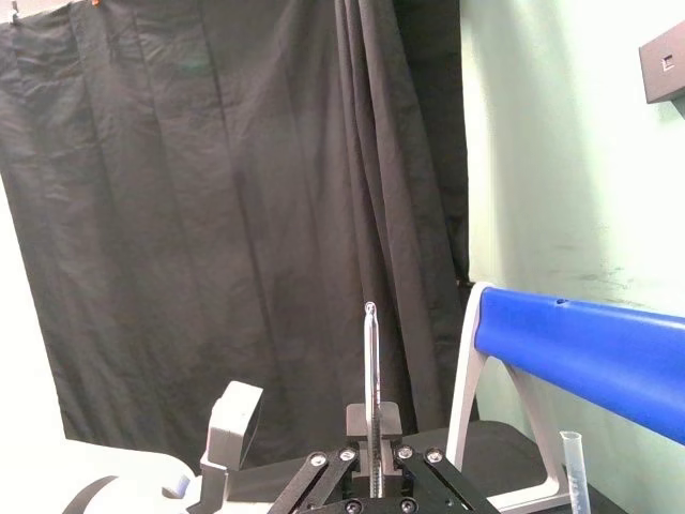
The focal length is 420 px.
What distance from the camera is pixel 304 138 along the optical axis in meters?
1.15

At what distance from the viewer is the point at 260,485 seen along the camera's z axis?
0.64m

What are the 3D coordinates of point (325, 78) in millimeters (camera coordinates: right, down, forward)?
(-57, -503, 1141)

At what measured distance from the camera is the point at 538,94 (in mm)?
909

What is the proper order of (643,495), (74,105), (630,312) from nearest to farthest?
(630,312), (643,495), (74,105)

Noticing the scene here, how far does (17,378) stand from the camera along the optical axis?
4.131 ft

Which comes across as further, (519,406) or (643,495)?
(519,406)

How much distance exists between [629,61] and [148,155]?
1.15 meters

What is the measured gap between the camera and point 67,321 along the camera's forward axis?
1238mm

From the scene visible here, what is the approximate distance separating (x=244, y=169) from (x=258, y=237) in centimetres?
19.1

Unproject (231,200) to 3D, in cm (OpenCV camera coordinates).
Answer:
(-32.1, -17.6, 117.5)

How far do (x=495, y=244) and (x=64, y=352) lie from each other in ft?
4.29

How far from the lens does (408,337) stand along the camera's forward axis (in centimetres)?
87.6

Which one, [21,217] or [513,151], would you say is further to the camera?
[21,217]

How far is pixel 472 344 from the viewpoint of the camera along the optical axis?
47.6 centimetres

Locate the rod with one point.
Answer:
(371, 365)

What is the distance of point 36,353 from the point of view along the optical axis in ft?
4.10

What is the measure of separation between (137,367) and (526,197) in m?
1.17
